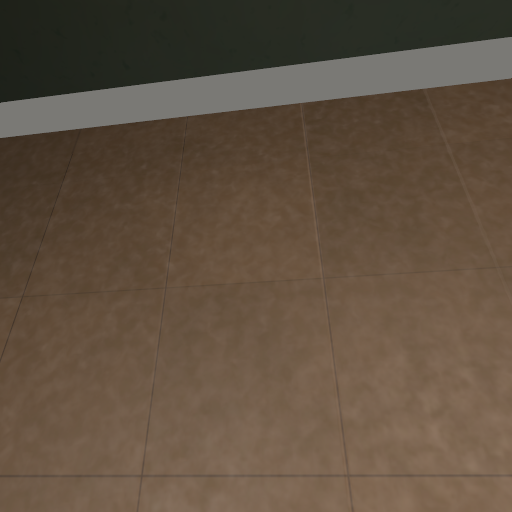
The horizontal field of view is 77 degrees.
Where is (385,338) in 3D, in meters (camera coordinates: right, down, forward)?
(0.389, 0.248, 0.957)

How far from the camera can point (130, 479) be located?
2.842 ft

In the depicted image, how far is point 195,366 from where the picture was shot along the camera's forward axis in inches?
38.82

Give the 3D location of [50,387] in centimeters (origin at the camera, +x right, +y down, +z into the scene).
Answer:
(-65.2, 41.7, 101.0)

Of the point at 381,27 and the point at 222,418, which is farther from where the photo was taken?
the point at 381,27

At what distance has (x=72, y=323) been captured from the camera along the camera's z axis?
3.625 ft

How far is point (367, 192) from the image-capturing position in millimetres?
1211

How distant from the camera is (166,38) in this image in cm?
151.5

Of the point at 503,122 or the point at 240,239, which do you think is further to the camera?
the point at 503,122

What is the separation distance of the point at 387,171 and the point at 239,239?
0.639 meters

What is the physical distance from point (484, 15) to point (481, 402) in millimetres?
1661

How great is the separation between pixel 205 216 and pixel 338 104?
2.675 feet

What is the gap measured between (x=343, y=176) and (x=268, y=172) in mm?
302

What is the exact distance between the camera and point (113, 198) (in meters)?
1.355

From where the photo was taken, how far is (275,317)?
3.372ft

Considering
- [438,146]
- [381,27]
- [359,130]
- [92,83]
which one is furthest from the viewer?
[92,83]

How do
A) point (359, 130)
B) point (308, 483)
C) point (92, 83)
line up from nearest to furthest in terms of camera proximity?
point (308, 483) < point (359, 130) < point (92, 83)

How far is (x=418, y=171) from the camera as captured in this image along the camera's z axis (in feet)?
4.030

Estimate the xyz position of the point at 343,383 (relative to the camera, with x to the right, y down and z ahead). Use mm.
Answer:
(251, 366, 913)

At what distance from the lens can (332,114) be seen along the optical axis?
1.432m

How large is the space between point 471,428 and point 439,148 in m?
0.996

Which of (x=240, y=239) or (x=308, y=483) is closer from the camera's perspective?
(x=308, y=483)

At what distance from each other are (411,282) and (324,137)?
71.9 cm
